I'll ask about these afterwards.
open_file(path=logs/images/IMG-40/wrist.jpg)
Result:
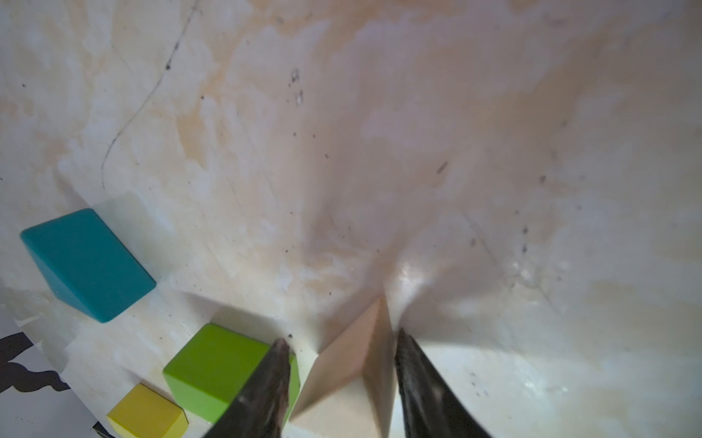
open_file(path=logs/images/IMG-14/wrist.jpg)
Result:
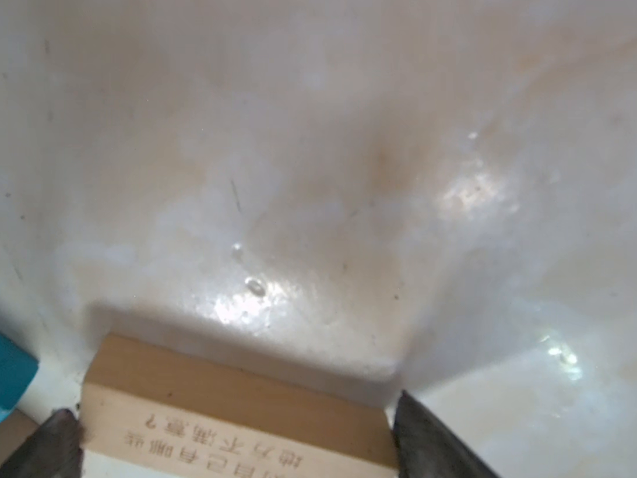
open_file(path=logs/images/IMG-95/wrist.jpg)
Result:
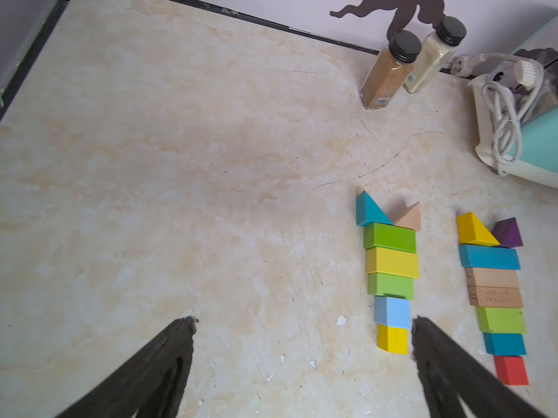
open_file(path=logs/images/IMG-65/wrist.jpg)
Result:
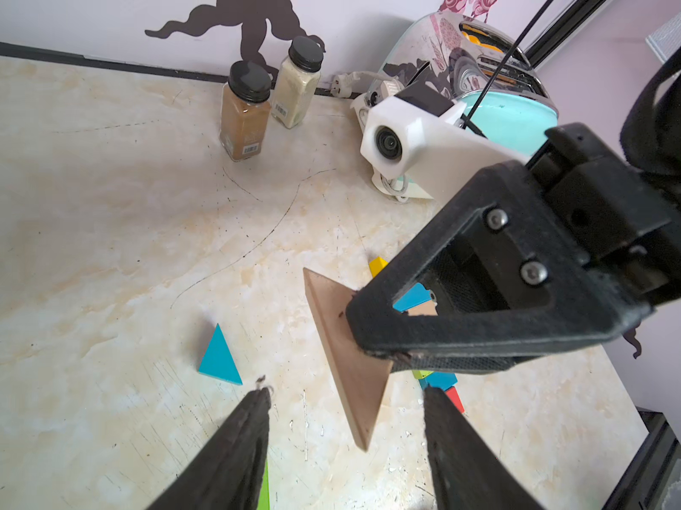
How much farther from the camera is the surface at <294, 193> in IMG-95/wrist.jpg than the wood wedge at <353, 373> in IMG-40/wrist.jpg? 249 mm.
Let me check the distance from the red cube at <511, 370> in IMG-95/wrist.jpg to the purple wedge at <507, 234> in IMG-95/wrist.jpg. Roughly 168 mm.
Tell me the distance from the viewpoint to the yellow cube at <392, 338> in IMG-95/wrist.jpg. Roughly 264 mm.
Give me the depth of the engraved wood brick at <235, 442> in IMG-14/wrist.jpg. Roughly 92 mm.
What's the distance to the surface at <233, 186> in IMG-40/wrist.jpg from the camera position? Roughly 100 mm.
